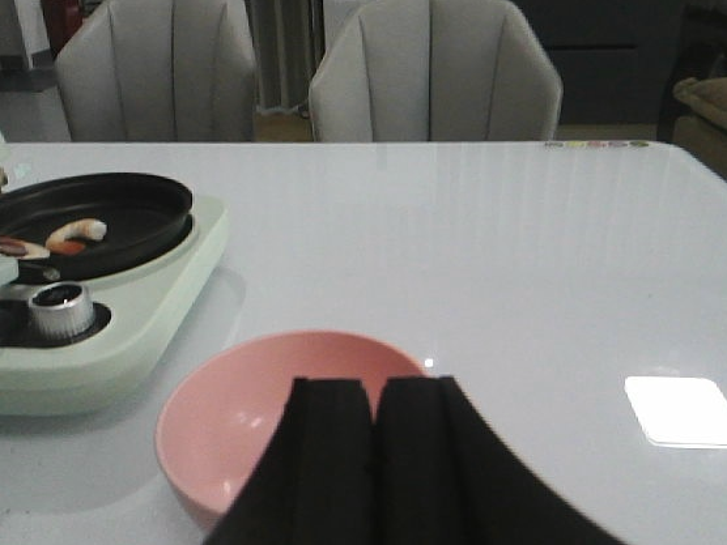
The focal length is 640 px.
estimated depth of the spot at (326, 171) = 79.6 centimetres.
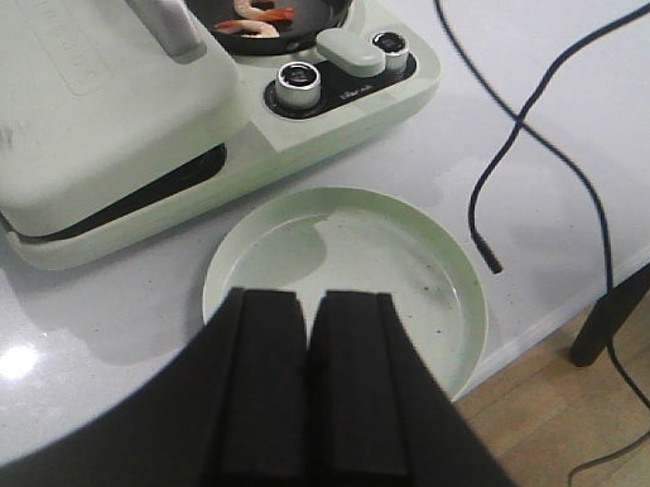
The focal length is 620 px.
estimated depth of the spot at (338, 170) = 49.7 centimetres.
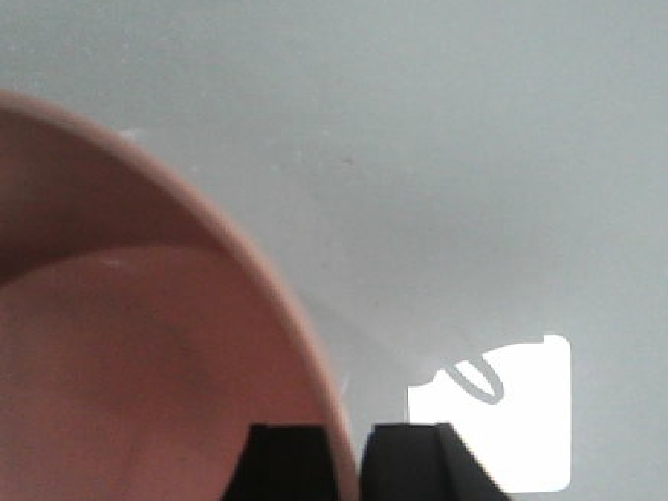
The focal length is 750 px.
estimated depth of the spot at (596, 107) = 18.6 centimetres.
